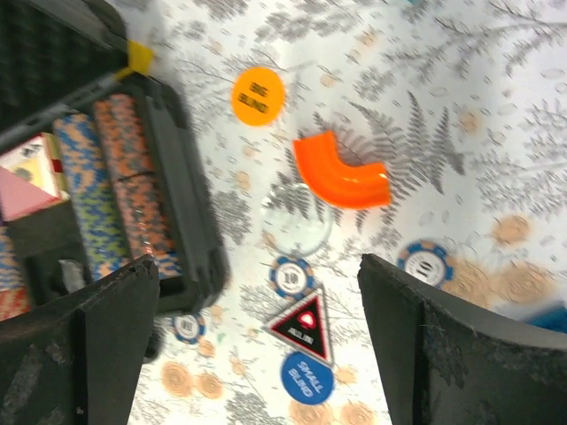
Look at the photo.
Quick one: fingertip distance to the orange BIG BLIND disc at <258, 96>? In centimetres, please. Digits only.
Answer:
21.4
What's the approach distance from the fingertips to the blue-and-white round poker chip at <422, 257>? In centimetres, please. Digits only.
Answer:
8.1
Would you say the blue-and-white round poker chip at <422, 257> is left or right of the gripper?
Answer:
right
